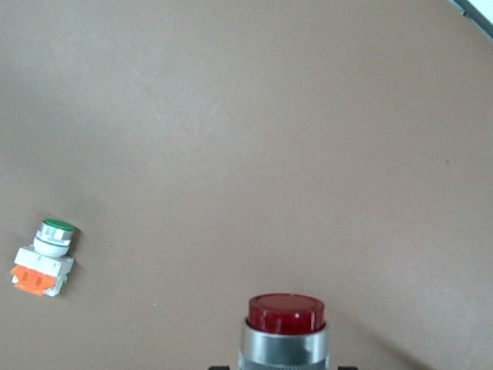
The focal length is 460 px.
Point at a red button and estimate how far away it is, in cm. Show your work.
Pixel: (284, 314)
Endpoints: (249, 314), (323, 314)
Span in the image = 323 - 249 = 74 px
Physical span ~ 2.3 cm
Depth = focal length * physical span / span in the image = 460 * 2.3 / 74 = 14.3 cm
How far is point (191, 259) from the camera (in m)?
0.428
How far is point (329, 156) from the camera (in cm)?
43.2
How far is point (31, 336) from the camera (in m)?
0.418
